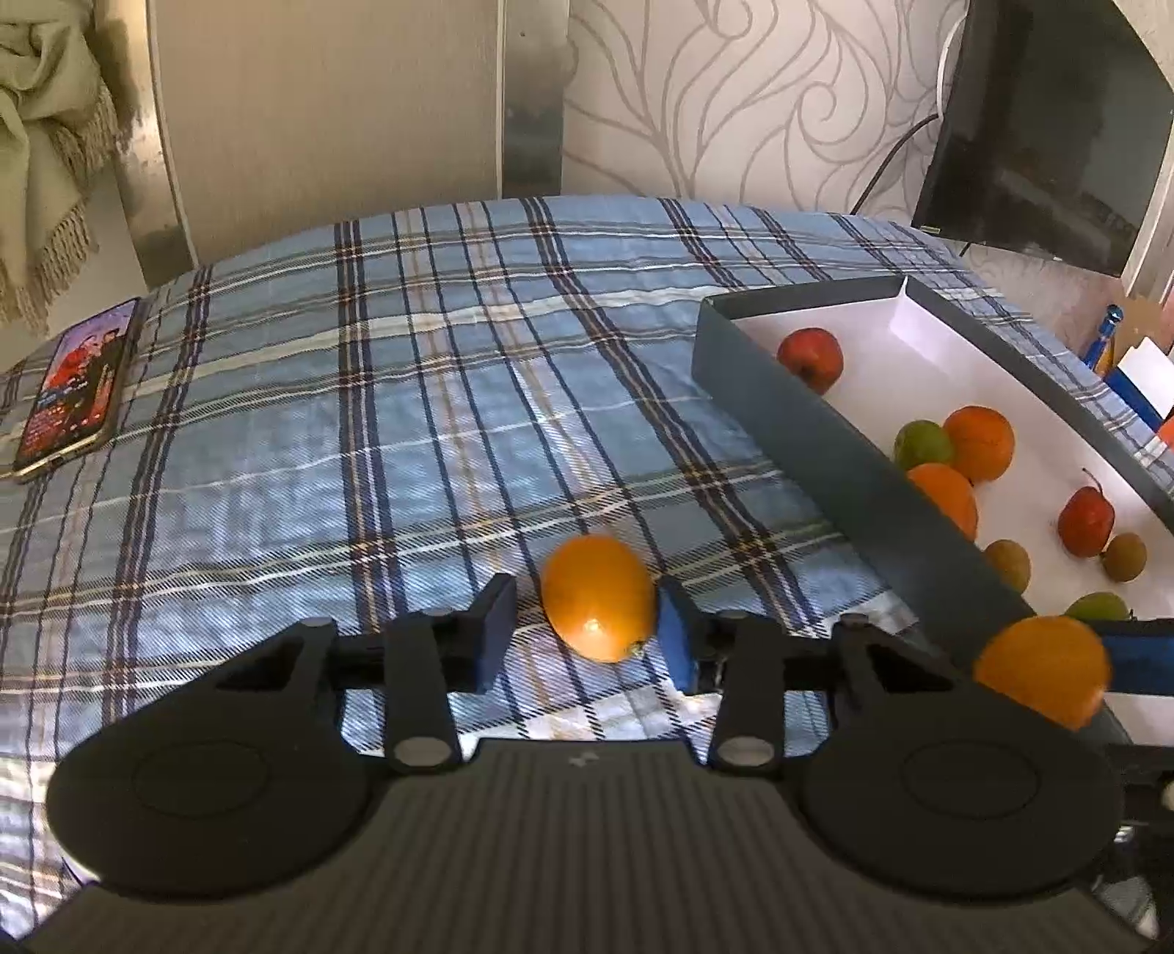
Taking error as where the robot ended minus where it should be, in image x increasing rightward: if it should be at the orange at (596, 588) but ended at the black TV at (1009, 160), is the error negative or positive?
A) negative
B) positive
B)
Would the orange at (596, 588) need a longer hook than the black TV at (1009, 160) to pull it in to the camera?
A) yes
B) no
B)
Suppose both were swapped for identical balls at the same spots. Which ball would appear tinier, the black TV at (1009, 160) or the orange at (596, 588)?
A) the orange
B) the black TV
B)
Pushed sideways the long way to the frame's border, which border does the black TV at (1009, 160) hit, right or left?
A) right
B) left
B)
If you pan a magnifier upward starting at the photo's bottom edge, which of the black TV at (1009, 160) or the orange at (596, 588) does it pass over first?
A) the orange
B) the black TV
A)
